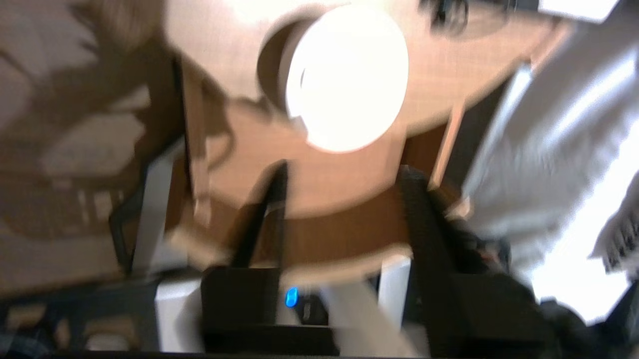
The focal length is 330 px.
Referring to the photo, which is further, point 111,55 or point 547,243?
point 111,55

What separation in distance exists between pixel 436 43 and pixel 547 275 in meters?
0.54

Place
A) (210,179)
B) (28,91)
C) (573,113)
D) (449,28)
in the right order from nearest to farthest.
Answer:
(449,28)
(210,179)
(573,113)
(28,91)

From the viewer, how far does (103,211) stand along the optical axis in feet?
2.85

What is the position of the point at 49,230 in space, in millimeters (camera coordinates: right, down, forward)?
(-709, 122, 857)

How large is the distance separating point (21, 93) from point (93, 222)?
348mm

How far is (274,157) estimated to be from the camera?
38.1cm

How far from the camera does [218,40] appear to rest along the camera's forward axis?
22.2 centimetres

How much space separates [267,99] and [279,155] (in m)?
0.13

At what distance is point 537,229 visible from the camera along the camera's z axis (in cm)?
58.3

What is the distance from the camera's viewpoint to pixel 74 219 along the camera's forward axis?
0.86 meters

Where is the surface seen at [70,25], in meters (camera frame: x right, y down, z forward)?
(-0.520, -0.333, 0.682)

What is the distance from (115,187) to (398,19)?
84.9cm

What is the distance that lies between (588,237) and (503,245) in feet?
0.49

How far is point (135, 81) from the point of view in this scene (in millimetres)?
755

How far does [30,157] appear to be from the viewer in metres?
0.76

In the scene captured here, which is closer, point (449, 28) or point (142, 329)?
point (449, 28)

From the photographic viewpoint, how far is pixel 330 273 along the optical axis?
0.35 m

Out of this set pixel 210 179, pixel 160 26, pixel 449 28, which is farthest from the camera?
pixel 210 179

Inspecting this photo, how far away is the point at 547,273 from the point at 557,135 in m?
0.25

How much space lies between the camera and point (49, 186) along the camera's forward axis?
802mm

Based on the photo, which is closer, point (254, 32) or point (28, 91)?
point (254, 32)

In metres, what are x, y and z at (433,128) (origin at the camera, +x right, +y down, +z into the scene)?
(0.132, -0.063, 0.375)
